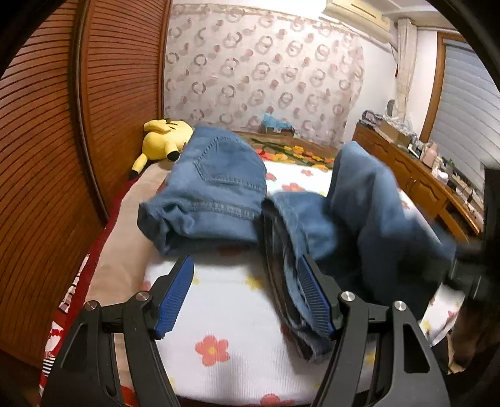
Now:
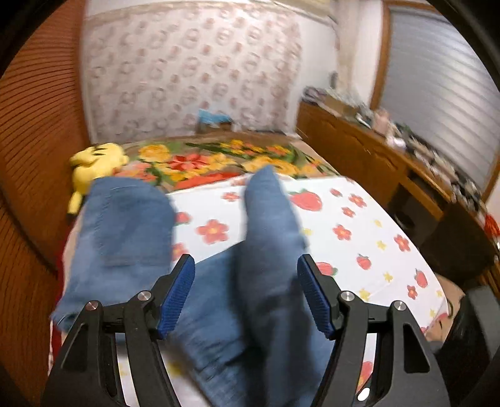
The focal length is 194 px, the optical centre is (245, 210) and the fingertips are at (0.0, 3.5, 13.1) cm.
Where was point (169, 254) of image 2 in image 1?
[266, 189]
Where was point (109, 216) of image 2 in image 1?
[213, 154]
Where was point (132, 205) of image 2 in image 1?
[233, 151]
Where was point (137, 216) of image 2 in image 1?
[239, 158]
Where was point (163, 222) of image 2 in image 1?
[261, 167]
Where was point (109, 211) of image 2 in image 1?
[213, 150]
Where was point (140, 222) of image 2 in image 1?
[242, 162]
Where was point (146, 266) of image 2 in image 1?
[249, 189]
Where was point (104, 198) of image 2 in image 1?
[209, 140]
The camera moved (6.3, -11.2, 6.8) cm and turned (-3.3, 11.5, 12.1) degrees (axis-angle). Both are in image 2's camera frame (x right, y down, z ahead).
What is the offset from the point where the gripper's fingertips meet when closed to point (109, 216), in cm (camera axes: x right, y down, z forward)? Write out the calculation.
In image 1: (213, 154)
Lens distortion: too large to triangulate
Depth by eye ~ 25.0 cm
Right of the camera ~ -21.2 cm
Down from the camera ~ 1.0 cm
Offset = (right, down, depth) - fingertips = (-21.2, 1.0, 25.0) - (0.0, 3.5, 13.1) = (-21.2, -2.5, 11.9) cm
Between the fingers? no
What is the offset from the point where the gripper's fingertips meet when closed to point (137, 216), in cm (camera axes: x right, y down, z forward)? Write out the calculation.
In image 1: (239, 158)
Lens distortion: significant, but it mostly cancels in the depth
Corrected for the turn = (239, 158) rotated by (3.3, -11.5, -12.1) degrees = (186, 151)
Parallax in y = 151 - 216 = -65 px
Pixels from centre = 151 - 210 = -59 px
Depth = (focal length * move down - pixels from centre * move ahead) / parallax = (194 * (-11.2) - (-59) * 6.8) / (-65) = (-2172.8 - (-401.2)) / (-65) = -1771.6 / (-65) = 27.3 cm
Right of the camera ~ -17.1 cm
Down from the camera ~ 0.9 cm
Offset = (right, down, depth) - fingertips = (-17.1, 0.9, 27.3) - (0.0, 3.5, 13.1) = (-17.1, -2.6, 14.2) cm
Between the fingers? no
